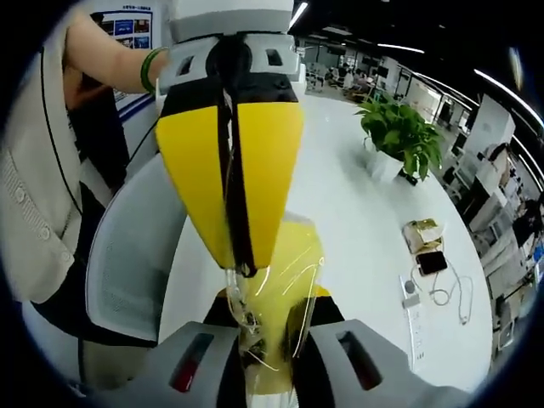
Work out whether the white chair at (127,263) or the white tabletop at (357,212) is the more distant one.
the white tabletop
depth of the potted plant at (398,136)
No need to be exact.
44 cm
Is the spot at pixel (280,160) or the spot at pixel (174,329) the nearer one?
the spot at pixel (280,160)
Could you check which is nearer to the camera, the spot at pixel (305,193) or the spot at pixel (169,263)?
the spot at pixel (169,263)
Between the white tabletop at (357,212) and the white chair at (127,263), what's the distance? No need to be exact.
63 cm
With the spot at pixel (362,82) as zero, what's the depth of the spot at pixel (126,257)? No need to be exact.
-398 cm
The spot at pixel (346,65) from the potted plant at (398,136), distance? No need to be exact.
584 cm
